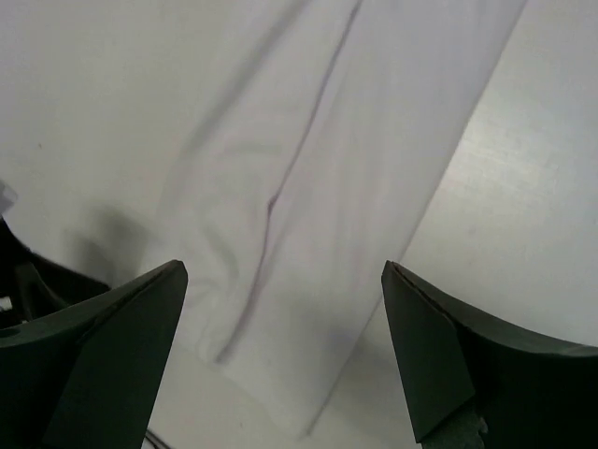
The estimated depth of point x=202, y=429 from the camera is 33.7 cm.
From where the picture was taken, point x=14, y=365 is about 6.0 cm away.
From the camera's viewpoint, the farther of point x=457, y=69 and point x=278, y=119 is point x=278, y=119.
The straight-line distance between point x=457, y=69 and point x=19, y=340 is 27.9 cm.
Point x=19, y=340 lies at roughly 6.9 cm from the camera.
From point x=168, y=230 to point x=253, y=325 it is 12.3 cm.
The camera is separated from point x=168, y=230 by 34.9 cm.
